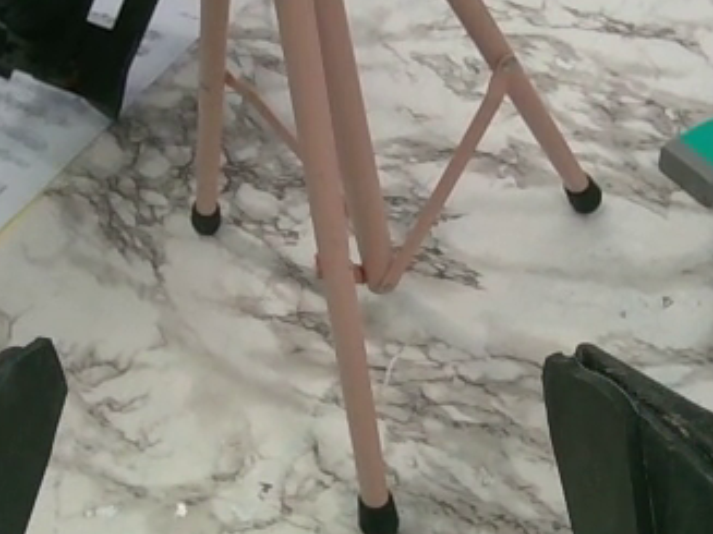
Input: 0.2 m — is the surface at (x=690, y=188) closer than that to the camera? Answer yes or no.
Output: No.
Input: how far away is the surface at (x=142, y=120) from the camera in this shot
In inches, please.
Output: The camera is 25.4 in from the surface at (x=142, y=120).
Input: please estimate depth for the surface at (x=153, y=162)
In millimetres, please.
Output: It's about 617 mm away.
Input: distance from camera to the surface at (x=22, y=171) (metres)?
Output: I'd say 0.632 m.
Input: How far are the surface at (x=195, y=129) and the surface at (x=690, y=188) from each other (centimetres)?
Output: I get 34.4 cm.
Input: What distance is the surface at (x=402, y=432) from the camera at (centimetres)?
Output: Estimated at 46.1 cm.
